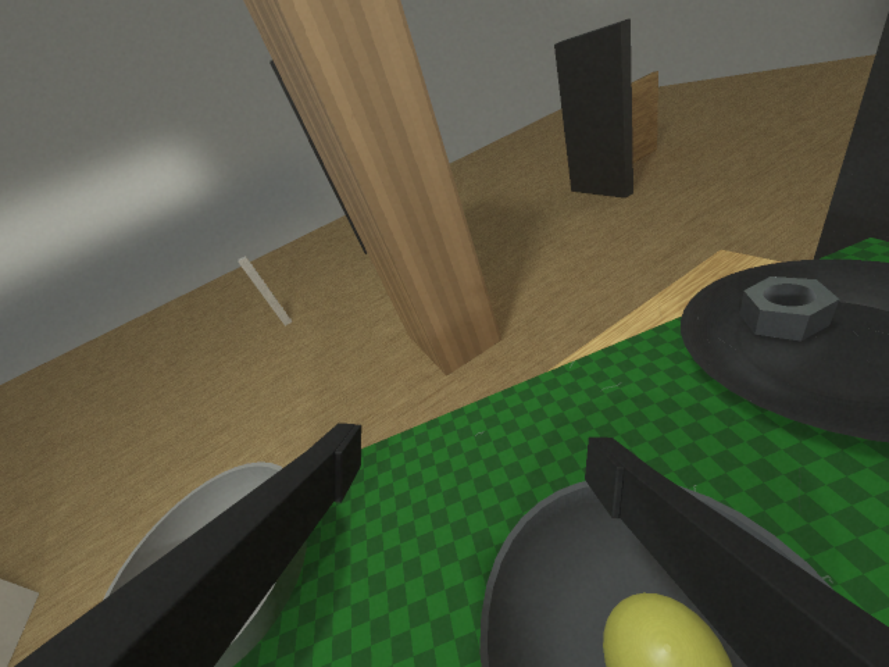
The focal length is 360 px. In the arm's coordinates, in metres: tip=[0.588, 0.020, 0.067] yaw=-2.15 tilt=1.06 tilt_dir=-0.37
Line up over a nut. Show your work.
Nut: at (788, 317)
Going straight down, the gripper lands at: (522, 557)
Gap right in the picture: about 0.180 m
Gap up in the picture: about 0.110 m
Picture right, in the arm's axes = (cos(yaw), sin(yaw)) = (cos(-2.15), sin(-2.15)) = (-0.547, -0.837)
Picture up, in the arm's axes = (-sin(yaw), cos(yaw)) = (0.837, -0.547)
Move = gap right * picture right + gap up * picture up = 0.180 * (-0.547, -0.837) + 0.110 * (0.837, -0.547) = (-0.006, -0.211) m
Goal = tip + move = (0.588, 0.020) + (-0.006, -0.211) = (0.582, -0.191) m
Distance to move = sqrt((-0.006)^2 + (-0.211)^2) = 0.211 m
Lined up to begin with (within 0.02 m)? 0.211 >= 0.02, so no
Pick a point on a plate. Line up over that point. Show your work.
Plate: at (813, 367)
Going straight down, the gripper lands at: (522, 557)
Gap right in the picture: about 0.182 m
Gap up in the picture: about 0.085 m
Picture right, in the arm's axes = (cos(yaw), sin(yaw)) = (cos(-2.15), sin(-2.15)) = (-0.547, -0.837)
Picture up, in the arm's axes = (-sin(yaw), cos(yaw)) = (0.837, -0.547)
Move = gap right * picture right + gap up * picture up = 0.182 * (-0.547, -0.837) + 0.085 * (0.837, -0.547) = (-0.028, -0.199) m
Goal = tip + move = (0.588, 0.020) + (-0.028, -0.199) = (0.560, -0.179) m
Distance to move = sqrt((-0.028)^2 + (-0.199)^2) = 0.201 m
Lined up to begin with (within 0.02 m)? 0.201 >= 0.02, so no
